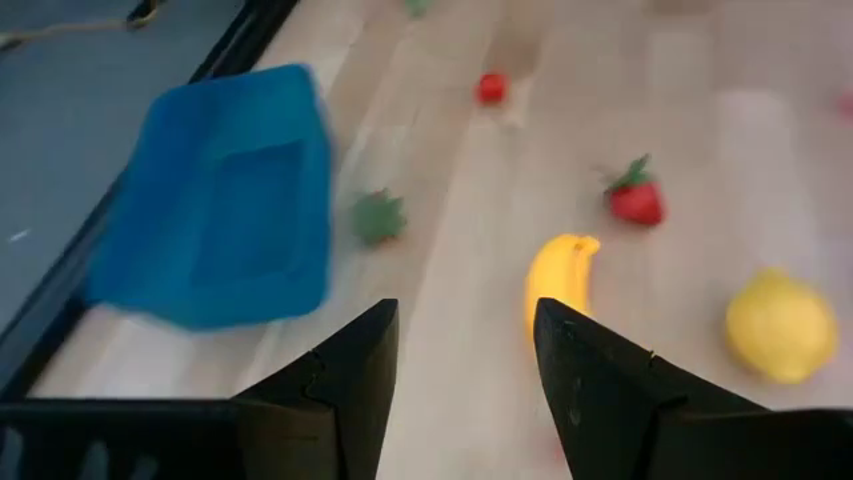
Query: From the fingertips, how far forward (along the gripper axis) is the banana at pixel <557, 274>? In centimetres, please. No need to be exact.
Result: 12 cm
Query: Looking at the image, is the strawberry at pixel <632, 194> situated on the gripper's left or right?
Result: Right
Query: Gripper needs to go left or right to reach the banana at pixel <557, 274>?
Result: Right
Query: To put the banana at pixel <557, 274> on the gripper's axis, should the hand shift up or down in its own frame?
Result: Down
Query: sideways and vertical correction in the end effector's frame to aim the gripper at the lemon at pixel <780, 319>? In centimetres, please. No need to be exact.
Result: 16 cm to the right, 5 cm down
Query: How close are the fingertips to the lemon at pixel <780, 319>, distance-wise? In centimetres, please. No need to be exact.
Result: 18 cm
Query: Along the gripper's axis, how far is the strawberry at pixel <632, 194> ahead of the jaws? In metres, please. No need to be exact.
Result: 0.17 m
